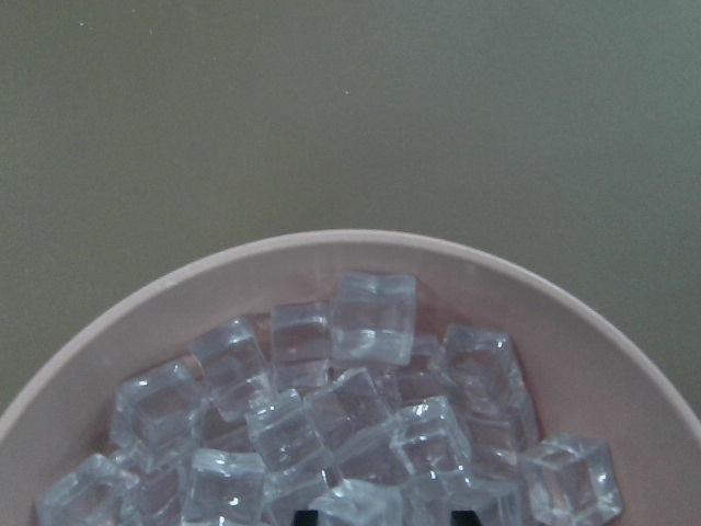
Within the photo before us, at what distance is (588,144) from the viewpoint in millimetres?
239

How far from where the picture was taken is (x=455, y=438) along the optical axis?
16.3 centimetres

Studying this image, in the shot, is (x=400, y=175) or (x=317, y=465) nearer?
(x=317, y=465)

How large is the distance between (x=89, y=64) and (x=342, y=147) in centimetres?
12.5

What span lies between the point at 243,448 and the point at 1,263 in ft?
0.47

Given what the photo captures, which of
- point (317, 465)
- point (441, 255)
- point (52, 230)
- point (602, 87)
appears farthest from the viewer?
point (602, 87)

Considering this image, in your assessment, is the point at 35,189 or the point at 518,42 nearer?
the point at 35,189

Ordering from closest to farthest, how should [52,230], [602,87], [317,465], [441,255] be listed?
[441,255] → [317,465] → [52,230] → [602,87]

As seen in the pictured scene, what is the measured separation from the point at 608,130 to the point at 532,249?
7.0 centimetres

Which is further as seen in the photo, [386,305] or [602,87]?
[602,87]

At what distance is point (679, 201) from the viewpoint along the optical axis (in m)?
0.24

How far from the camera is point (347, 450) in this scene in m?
0.16

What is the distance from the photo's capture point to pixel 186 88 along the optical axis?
237 mm

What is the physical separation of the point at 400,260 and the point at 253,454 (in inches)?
3.00

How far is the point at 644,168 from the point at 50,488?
0.26 metres

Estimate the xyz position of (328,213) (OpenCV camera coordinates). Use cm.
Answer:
(-1.0, -2.4, 22.8)

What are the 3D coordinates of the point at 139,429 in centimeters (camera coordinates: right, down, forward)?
(-6.3, 4.8, 15.1)

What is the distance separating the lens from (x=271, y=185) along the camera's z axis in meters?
0.23

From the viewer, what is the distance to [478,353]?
0.529 ft

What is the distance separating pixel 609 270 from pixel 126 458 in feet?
0.68

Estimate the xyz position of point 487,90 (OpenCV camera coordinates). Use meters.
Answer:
(0.065, -0.083, 0.242)

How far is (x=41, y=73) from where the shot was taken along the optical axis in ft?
0.77

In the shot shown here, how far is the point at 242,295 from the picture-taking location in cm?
14.3
